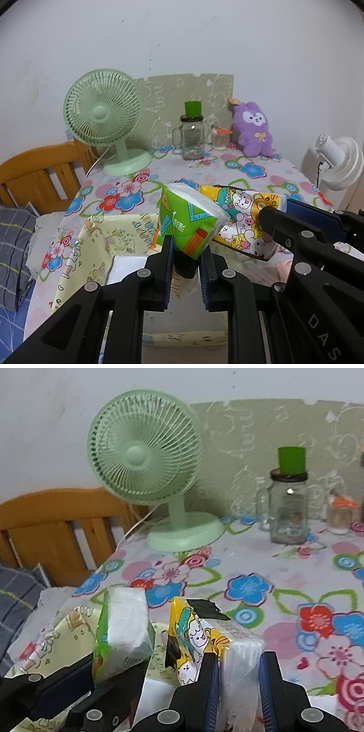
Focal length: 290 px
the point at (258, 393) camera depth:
540 millimeters
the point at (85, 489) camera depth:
798 millimeters
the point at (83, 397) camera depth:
683 millimeters
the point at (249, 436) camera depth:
596 millimeters
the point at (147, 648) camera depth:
129 millimeters
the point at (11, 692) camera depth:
105 millimeters
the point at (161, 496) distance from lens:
516 millimeters
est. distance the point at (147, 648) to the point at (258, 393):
591 millimeters
